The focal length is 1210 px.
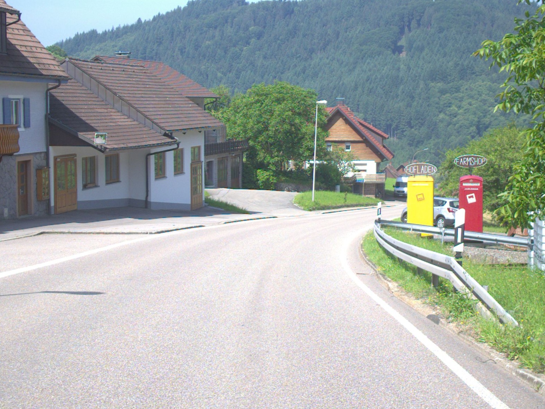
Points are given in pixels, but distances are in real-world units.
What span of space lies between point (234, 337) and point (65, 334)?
1723 mm

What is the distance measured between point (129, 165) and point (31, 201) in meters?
13.1

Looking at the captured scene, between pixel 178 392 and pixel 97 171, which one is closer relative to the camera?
pixel 178 392

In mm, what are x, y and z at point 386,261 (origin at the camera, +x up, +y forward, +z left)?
(-1256, 26819, -2540)

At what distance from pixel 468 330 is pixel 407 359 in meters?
2.22

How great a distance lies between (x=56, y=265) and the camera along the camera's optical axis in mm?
23041

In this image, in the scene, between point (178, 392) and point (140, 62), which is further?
point (140, 62)

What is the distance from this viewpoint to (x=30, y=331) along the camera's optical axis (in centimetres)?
1249

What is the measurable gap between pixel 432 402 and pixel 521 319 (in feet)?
11.8

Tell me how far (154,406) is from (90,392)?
2.57ft

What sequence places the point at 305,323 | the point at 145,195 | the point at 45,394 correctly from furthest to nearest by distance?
the point at 145,195 > the point at 305,323 > the point at 45,394

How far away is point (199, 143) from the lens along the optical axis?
72.4 meters

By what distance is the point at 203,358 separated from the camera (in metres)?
10.8

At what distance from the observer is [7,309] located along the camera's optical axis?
1474 centimetres

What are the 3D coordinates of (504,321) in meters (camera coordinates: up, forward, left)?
(-1.20, 12.48, -2.39)

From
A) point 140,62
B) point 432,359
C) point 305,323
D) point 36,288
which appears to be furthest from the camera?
point 140,62

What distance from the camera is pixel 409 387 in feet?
31.4

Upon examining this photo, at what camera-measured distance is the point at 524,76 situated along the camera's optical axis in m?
13.4

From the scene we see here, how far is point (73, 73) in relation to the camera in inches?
2074

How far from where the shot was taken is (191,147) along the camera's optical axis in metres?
71.3

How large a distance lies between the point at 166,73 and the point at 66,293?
199ft

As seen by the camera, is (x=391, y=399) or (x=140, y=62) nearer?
(x=391, y=399)

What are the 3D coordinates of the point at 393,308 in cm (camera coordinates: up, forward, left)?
(-139, 1629, -163)
